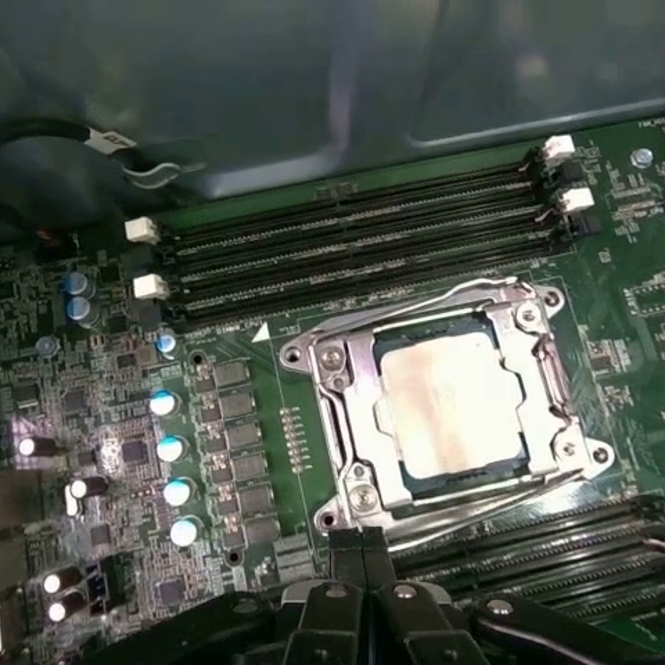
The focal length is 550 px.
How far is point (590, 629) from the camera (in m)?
0.098
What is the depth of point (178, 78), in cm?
14.4
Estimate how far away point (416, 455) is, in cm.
17.6
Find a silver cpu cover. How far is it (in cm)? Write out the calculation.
Location: (449, 421)
Opposite edges: (327, 440), (565, 376)
Apparent span = sqrt((565 - 327)^2 + (440 - 376)^2) = 246 px
True span: about 8.3 cm
Distance = focal length * true span / apparent span = 550 * 8.3 / 246 = 18.6 cm
